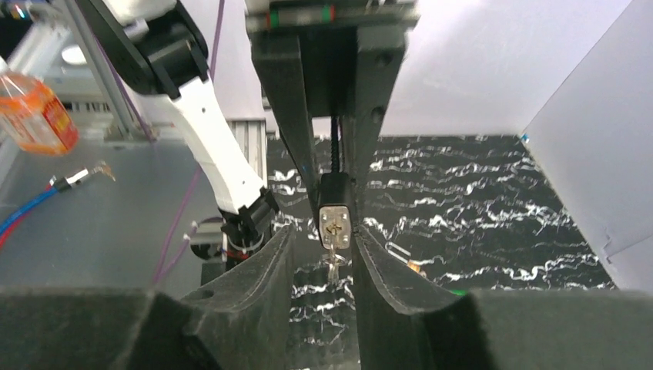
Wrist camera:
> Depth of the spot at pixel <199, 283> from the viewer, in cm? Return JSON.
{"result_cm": 57.7}
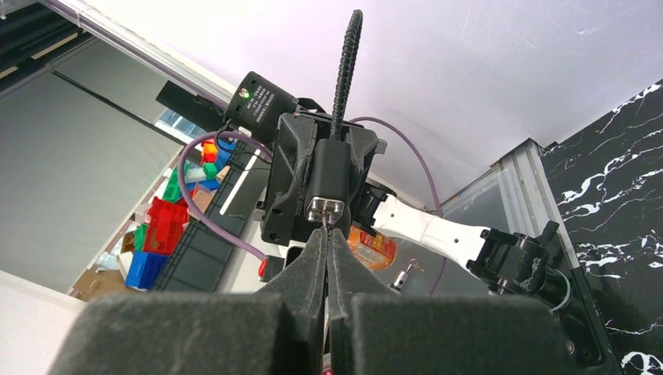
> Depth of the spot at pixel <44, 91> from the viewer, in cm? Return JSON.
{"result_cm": 259.8}
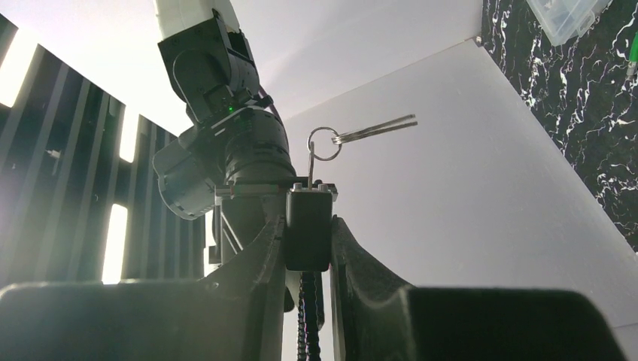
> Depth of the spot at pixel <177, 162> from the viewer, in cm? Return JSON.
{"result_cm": 28.9}
